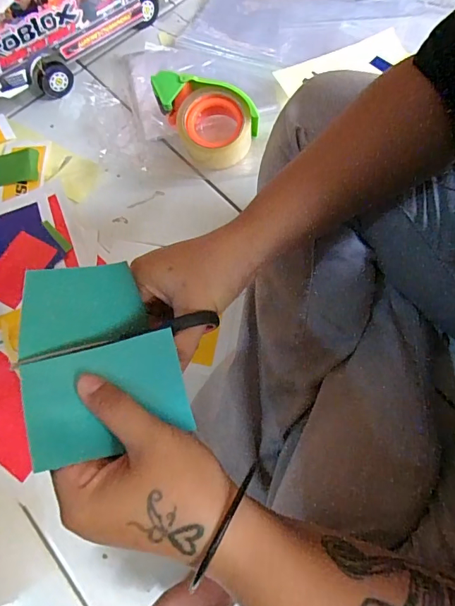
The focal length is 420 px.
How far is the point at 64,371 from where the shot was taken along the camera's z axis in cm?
23.7

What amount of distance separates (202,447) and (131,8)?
62.6 centimetres

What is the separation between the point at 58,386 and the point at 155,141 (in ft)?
1.402

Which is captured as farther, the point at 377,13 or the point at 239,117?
the point at 377,13

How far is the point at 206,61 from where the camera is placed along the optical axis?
59.3 centimetres

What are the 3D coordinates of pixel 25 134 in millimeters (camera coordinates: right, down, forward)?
(-293, -249, 595)

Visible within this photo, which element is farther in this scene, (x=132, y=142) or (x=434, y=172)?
(x=132, y=142)

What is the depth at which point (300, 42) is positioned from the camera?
1.905 feet

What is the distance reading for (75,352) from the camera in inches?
9.52

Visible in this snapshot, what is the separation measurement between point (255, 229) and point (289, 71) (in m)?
0.415

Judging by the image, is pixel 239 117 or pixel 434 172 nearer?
pixel 434 172

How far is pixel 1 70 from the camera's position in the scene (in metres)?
0.506

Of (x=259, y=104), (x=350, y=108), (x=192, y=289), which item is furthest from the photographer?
(x=259, y=104)

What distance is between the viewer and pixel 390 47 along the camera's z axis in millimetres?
584

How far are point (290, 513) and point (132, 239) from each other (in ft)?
1.207

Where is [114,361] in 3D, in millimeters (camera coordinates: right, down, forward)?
(-64, 32, 243)

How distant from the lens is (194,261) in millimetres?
264

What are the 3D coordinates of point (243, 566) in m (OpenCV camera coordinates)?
(0.008, 0.118, 0.200)

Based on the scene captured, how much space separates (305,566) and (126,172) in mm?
498

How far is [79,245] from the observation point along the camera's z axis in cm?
54.1

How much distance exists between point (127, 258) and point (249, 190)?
0.183 meters

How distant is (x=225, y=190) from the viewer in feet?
1.809

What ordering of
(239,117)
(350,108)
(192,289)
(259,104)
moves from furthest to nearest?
1. (259,104)
2. (239,117)
3. (350,108)
4. (192,289)
